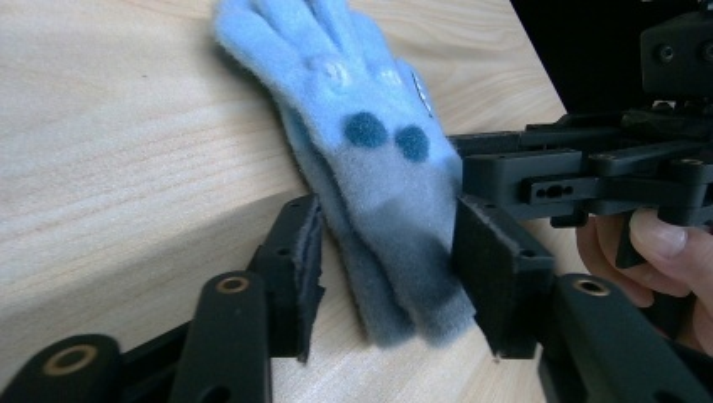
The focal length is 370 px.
Input: Along the optical axis, what's the offset from point [313, 318] to the cuff at [396, 252] (cm)? Just the number.
Output: 2.5
Input: Which of these is closer to the viewer: point [538, 183] or point [522, 36]?
Output: point [538, 183]
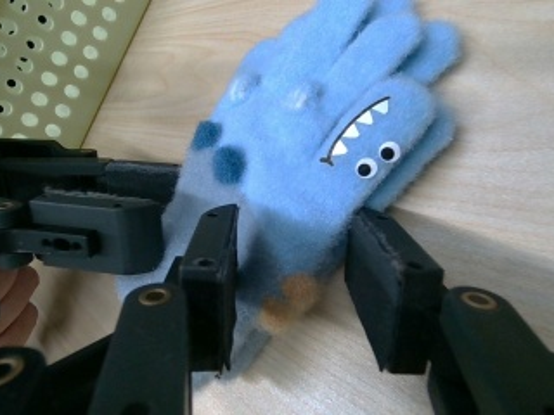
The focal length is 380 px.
Input: Along the optical axis, what's the offset from point [193, 353] to point [456, 23] (cm)? Just the number.
Output: 4.5
Input: Which of these is closer to the viewer: point [179, 71] or the glove at [322, 130]?
Output: glove at [322, 130]
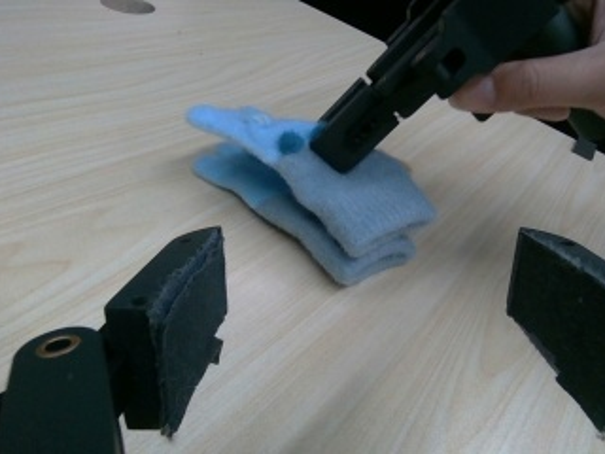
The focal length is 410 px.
Input: Along the optical axis, what's the offset from the top glove at [358, 203] to point [4, 27] (cm)? Just the number.
Output: 13.7
Input: Which of these is closer to the viewer: point [197, 42] or point [390, 99]?
Output: point [390, 99]
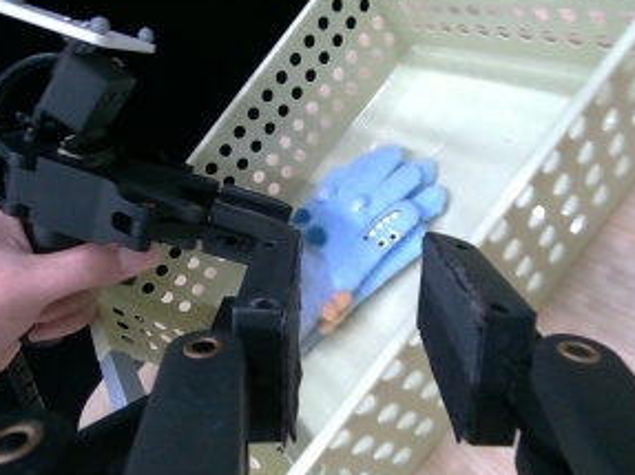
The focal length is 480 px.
Input: Along the optical axis, what's the offset from point [490, 465] to the glove at [366, 224] (cm)? Just the number.
Output: 7.4
Input: Which of these is closer to the viewer: point [178, 372] or point [352, 246]?
Output: point [178, 372]
